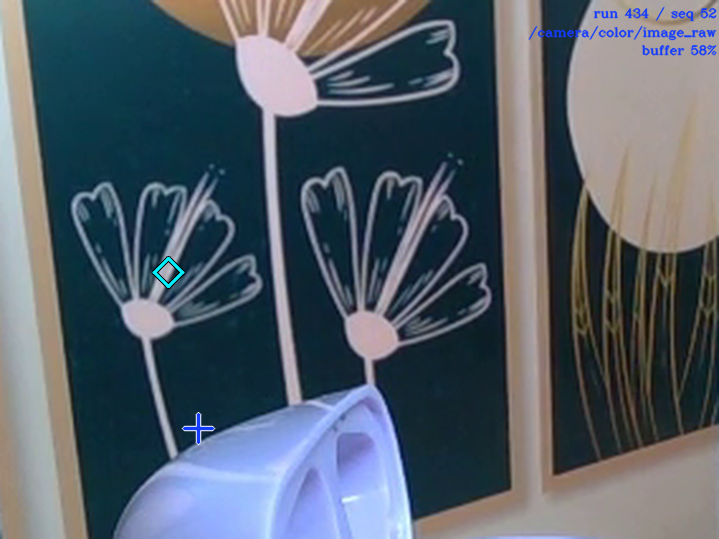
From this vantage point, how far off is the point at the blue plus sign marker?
Around 23.6 in
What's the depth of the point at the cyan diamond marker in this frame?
Around 23.1 in
